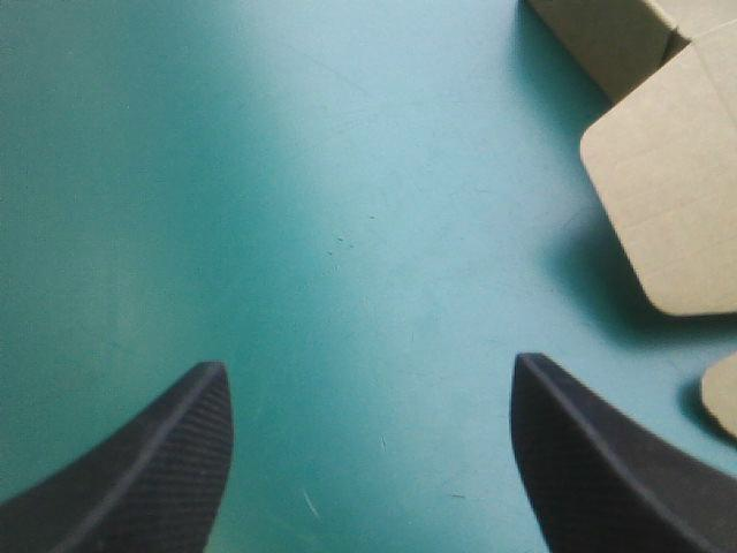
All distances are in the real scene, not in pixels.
* **spatial distance the spot at (73, 194) to the spot at (142, 194):** 6 cm
* **camera proximity the spot at (670, 370) vs the spot at (303, 123):** the spot at (670, 370)
* **distance between the spot at (303, 123) and the spot at (670, 370):** 32 cm
* **which nearer the spot at (142, 194) or the spot at (234, 339):** the spot at (234, 339)
* **the spot at (283, 122) distance from lens:** 48 cm
* **dist the spot at (227, 52) to the spot at (283, 122):** 11 cm
* **the spot at (73, 194) distance from viewpoint:** 47 cm
* **the spot at (227, 52) distance from lens:** 53 cm
